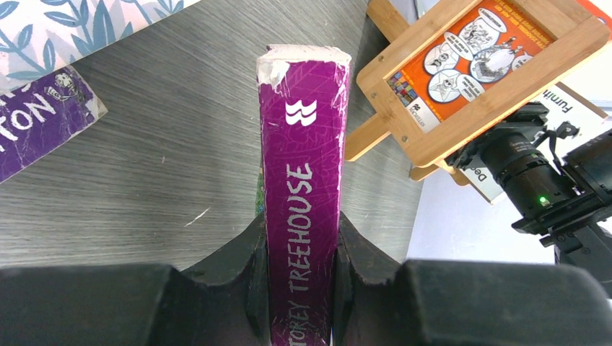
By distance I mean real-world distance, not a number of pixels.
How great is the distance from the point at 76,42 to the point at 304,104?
10.2 centimetres

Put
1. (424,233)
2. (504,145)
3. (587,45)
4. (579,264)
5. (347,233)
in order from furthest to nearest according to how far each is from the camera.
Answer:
1. (424,233)
2. (504,145)
3. (579,264)
4. (587,45)
5. (347,233)

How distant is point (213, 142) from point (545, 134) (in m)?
0.443

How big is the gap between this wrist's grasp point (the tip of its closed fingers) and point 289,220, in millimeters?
57

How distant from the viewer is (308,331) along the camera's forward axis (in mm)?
107

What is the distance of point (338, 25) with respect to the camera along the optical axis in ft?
1.181

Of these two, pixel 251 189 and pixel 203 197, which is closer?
pixel 203 197

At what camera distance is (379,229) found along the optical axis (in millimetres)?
600

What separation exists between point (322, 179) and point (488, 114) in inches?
11.71

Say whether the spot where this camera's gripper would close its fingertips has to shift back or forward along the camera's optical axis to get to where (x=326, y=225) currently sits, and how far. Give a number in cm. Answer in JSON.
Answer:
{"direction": "back", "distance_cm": 5.6}

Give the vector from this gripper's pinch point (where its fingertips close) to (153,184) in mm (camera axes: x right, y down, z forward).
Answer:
(-101, -12, 61)

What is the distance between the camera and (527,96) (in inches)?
11.73

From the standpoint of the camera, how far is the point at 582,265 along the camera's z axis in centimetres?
31.0

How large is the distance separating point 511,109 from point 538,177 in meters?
0.097

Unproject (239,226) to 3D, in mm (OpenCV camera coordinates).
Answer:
(-60, 47, 286)

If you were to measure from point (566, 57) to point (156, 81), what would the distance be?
350 mm

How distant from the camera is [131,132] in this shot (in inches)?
7.59

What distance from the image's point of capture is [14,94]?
127mm

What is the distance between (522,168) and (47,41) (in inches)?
16.88

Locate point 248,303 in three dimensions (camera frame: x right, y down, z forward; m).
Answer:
(-0.014, 0.030, 0.073)

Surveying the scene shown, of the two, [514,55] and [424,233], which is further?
[424,233]

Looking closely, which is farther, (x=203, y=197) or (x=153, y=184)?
(x=203, y=197)

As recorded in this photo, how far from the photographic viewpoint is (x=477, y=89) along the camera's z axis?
0.331 m

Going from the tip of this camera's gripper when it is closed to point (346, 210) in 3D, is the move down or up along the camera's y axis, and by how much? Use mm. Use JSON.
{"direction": "down", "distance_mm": 35}

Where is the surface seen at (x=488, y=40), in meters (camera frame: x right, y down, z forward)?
(0.195, -0.145, 0.330)

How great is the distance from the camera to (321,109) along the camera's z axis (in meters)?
0.079

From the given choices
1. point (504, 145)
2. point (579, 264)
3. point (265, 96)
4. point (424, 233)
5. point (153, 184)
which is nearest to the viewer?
point (265, 96)
